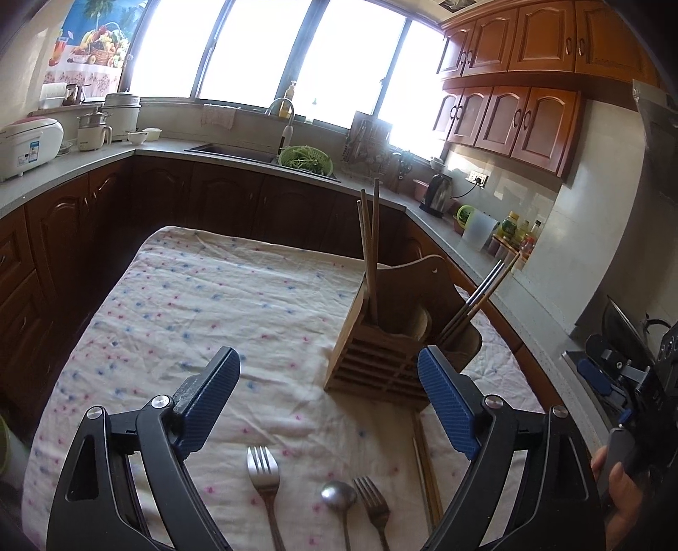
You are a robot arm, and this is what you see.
Input: How far does pixel (334, 272) sit from pixel (210, 226)?
A: 0.38 m
B: 0.93 m
C: 0.60 m
Output: B: 0.93 m
Input: Say how much deeper pixel (210, 226) sits than pixel (334, 272).
A: 0.98 m
B: 0.47 m
C: 0.68 m
D: 0.32 m
Output: C: 0.68 m
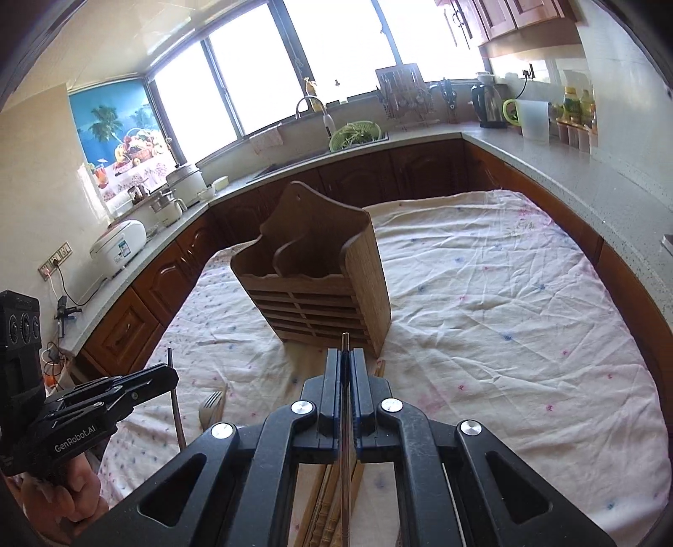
Input: How far does pixel (407, 242) sit from pixel (200, 211)?
A: 0.29 m
B: 1.31 m
C: 0.62 m
D: 0.14 m
Output: B: 1.31 m
Input: Say how much deeper pixel (150, 155) sits than pixel (259, 363).
A: 0.31 m
B: 1.17 m
C: 0.60 m
Output: B: 1.17 m
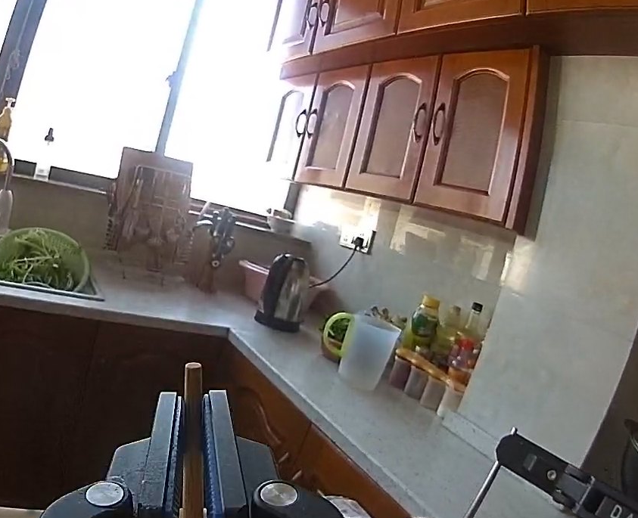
Input: How far does pixel (434, 69) sit from pixel (396, 496)?
A: 7.73 m
B: 3.94 m
C: 1.03 m
D: 2.01 m
Output: C: 1.03 m
Input: Say how much deeper pixel (335, 52) sits than pixel (272, 351).
A: 0.23 m
B: 0.43 m
Output: A: 0.23 m
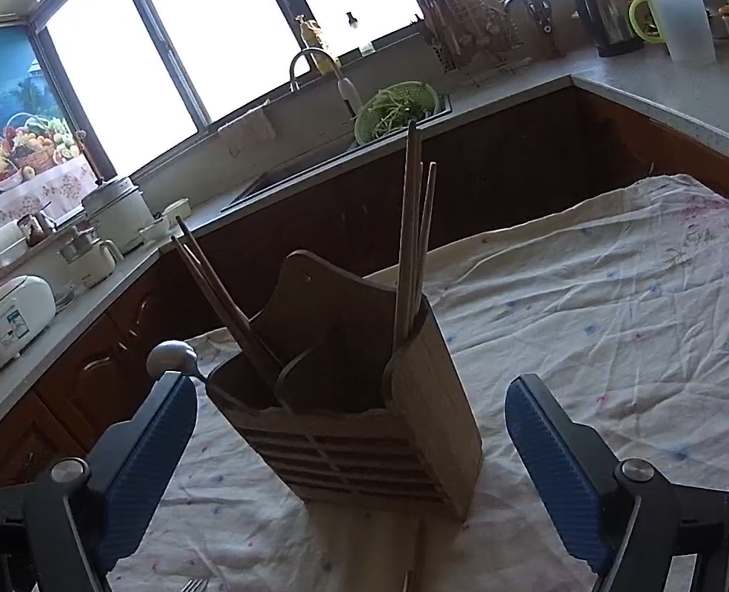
Input: How far does pixel (611, 229) sit from pixel (662, 46)?
A: 0.84 m
B: 0.22 m
C: 0.43 m
Output: A: 0.84 m
Input: Say how much deeper pixel (387, 145) sits than pixel (275, 324).
A: 0.87 m
B: 0.44 m
Output: A: 0.87 m
